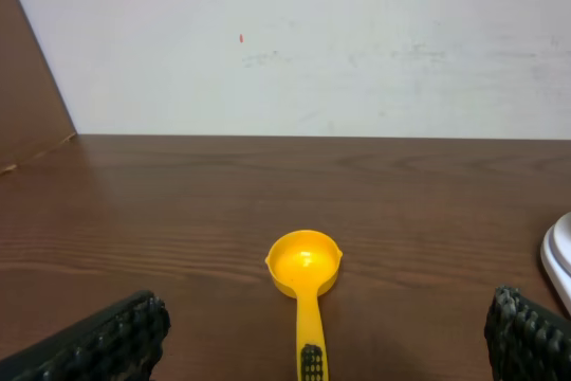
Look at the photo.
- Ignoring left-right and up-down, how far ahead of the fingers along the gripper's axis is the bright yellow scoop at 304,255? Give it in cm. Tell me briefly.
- Approximately 19.9cm.
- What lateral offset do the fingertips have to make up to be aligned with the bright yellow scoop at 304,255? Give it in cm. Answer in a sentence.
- My estimate is 2.5cm left.
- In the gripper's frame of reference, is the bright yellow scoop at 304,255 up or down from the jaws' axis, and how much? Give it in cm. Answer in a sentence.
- It's 12.9cm down.
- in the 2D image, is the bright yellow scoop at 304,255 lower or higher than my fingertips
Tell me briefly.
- The bright yellow scoop at 304,255 is higher in the 2D image.
